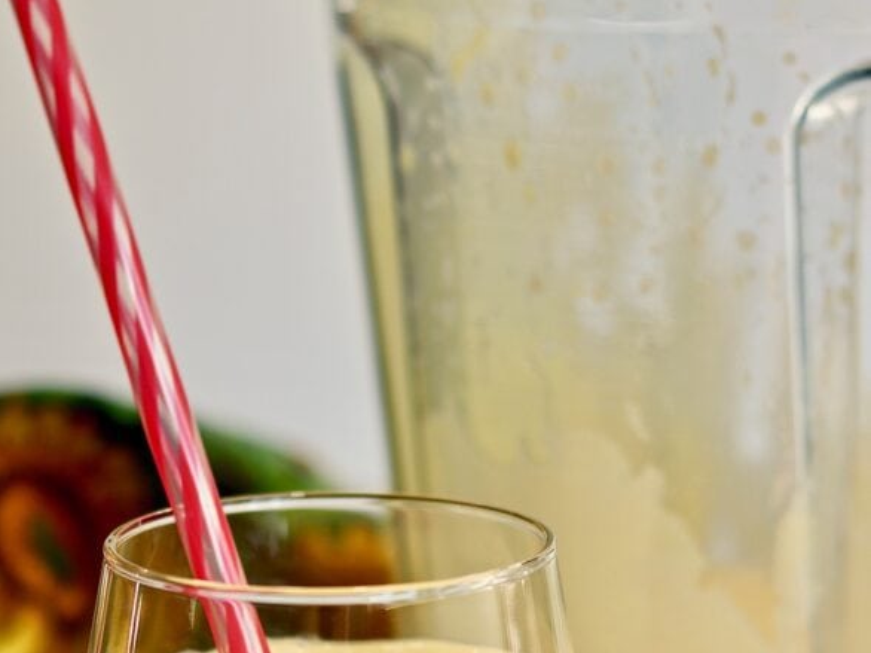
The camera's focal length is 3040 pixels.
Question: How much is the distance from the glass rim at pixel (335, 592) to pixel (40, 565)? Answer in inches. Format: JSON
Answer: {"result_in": 9.4}

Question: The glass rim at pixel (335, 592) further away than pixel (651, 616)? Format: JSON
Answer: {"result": false}

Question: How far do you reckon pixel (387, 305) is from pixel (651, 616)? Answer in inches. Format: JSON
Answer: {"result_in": 3.5}

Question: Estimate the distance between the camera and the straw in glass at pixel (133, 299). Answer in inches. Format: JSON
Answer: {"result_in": 20.0}

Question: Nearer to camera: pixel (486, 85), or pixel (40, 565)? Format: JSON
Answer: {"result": "pixel (486, 85)"}

